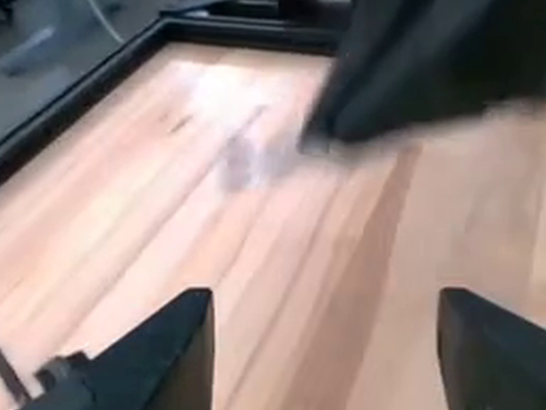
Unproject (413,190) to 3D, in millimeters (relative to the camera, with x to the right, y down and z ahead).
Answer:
(87, -9, 429)

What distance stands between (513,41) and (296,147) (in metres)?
0.272

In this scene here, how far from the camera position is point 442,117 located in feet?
0.712

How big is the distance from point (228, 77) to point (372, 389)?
330 millimetres

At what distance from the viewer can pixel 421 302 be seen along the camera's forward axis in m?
0.352

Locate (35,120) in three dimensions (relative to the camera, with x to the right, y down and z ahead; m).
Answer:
(-0.176, -0.063, 0.508)

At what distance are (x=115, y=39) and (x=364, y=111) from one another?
2.677 meters

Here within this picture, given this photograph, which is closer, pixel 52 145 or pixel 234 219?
pixel 234 219

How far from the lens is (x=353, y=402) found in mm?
307

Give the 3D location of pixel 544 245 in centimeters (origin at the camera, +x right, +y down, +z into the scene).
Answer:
(15.0, 2.2, 38.0)

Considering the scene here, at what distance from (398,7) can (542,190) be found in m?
0.245

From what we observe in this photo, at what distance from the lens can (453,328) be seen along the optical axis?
9.6 cm

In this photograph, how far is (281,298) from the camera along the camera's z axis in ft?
1.190

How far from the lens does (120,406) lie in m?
0.068

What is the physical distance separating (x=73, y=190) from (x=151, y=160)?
0.188ft

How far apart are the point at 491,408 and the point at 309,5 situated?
0.235 meters

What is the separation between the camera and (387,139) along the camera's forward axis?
0.207 meters

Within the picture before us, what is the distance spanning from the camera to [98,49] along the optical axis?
270.8 cm

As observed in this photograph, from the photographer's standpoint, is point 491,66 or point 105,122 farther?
point 105,122

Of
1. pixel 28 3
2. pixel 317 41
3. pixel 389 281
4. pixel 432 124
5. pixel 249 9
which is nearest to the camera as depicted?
pixel 432 124

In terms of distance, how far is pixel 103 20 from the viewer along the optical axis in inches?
111.28

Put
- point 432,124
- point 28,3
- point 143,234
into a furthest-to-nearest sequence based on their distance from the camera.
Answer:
point 28,3 > point 143,234 > point 432,124
